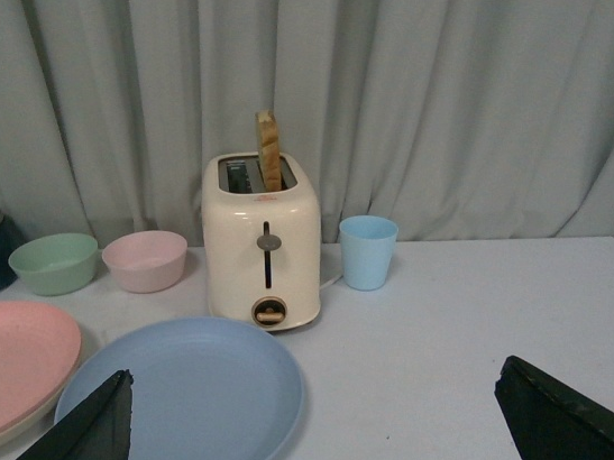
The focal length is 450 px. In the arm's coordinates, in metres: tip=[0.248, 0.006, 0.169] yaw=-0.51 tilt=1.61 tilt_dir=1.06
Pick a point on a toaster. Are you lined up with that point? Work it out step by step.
Toaster: pixel (263, 236)
Where the gripper would land if lowered vertically: below the picture
Offset right in the picture ≈ -0.009 m
Offset up in the picture ≈ 0.335 m
Picture right, in the arm's axes = (cos(yaw), sin(yaw)) = (cos(-0.51), sin(-0.51)) = (0.873, -0.488)
Picture up, in the arm's axes = (-sin(yaw), cos(yaw)) = (0.488, 0.873)
Move = offset right × picture right + offset up × picture up = -0.009 × (0.873, -0.488) + 0.335 × (0.488, 0.873) = (0.156, 0.297) m
New position = tip + move = (0.248, 0.006) + (0.156, 0.297) = (0.404, 0.303) m
Length of the move = √(0.156² + 0.297²) = 0.335 m
Lined up (within 0.02 m)? 0.335 ≥ 0.02, so no
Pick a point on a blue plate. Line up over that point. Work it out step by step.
Blue plate: pixel (218, 389)
Where the gripper would land if lowered vertically: below the picture
Offset right in the picture ≈ -0.058 m
Offset up in the picture ≈ 0.263 m
Picture right, in the arm's axes = (cos(yaw), sin(yaw)) = (cos(-0.51), sin(-0.51)) = (0.873, -0.488)
Picture up, in the arm's axes = (-sin(yaw), cos(yaw)) = (0.488, 0.873)
Move = offset right × picture right + offset up × picture up = -0.058 × (0.873, -0.488) + 0.263 × (0.488, 0.873) = (0.078, 0.258) m
New position = tip + move = (0.248, 0.006) + (0.078, 0.258) = (0.326, 0.264) m
Length of the move = √(0.078² + 0.258²) = 0.270 m
Lined up already (within 0.02 m)? 0.270 ≥ 0.02, so no
